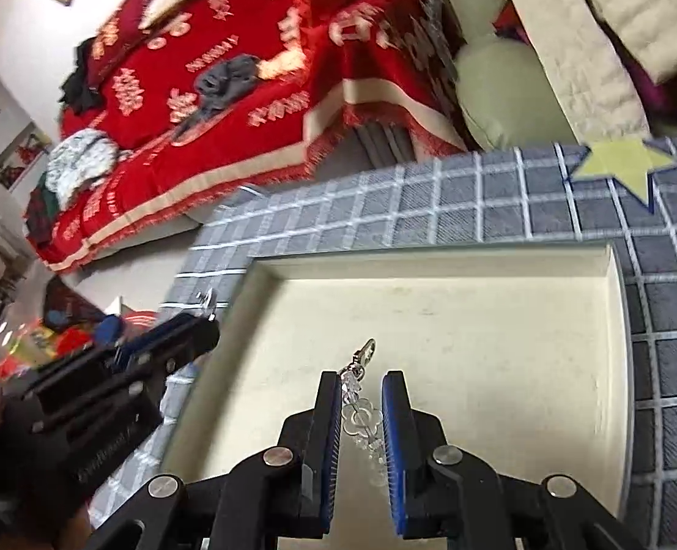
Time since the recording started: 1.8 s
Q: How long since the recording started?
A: 1.8 s
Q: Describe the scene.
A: A cream tray sits on a grey checked cloth, with a clear beaded item with a metal clasp near the black and blue jaws of a gripper. Another black robotic part is at the left. Behind the table is a sofa covered with a red patterned blanket and some clothes.
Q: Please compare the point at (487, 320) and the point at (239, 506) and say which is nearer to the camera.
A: Closer: the point at (239, 506)
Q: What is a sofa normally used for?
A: It is normally used for sitting or lounging on.
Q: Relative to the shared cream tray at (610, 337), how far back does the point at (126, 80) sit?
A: It's 142.1 cm farther away.
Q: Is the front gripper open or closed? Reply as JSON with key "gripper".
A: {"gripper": "open"}
